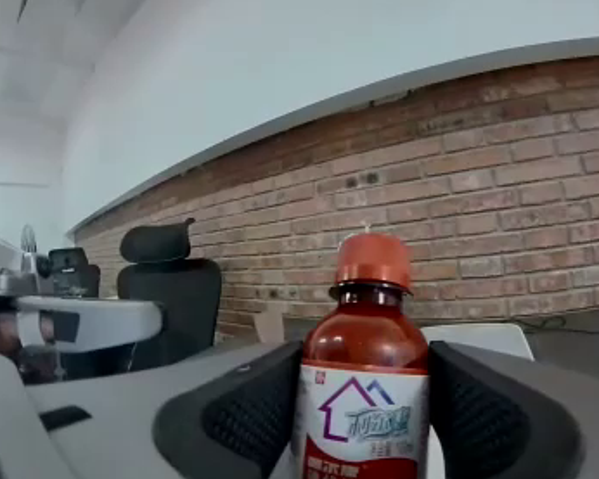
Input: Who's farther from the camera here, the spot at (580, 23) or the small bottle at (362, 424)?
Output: the spot at (580, 23)
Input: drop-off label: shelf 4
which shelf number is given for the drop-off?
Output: shelf 4
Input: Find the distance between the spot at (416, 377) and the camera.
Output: approximately 3.0 in
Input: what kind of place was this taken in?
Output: indoor room with a brick wall
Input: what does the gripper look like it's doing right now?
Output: It's gripping a bottle between its two fingers.
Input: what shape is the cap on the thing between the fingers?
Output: short cylinder
